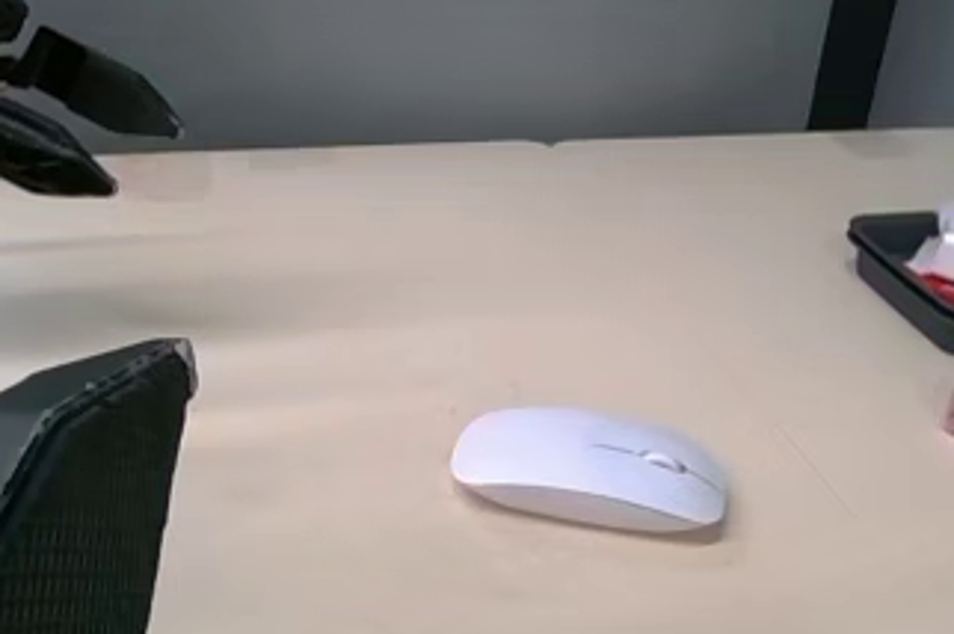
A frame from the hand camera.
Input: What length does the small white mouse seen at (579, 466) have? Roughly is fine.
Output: 11 cm
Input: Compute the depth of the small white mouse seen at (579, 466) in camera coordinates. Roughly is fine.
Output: 47 cm
